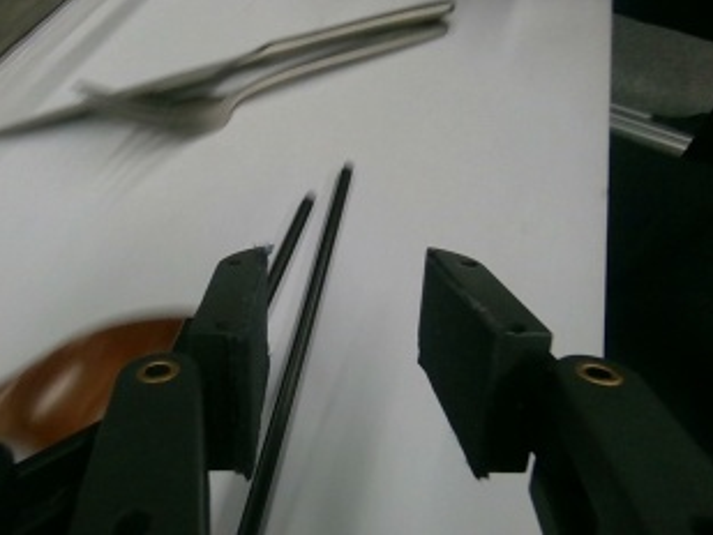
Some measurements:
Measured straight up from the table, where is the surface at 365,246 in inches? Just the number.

0.0

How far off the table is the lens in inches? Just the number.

5.9

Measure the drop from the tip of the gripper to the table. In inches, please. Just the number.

2.1

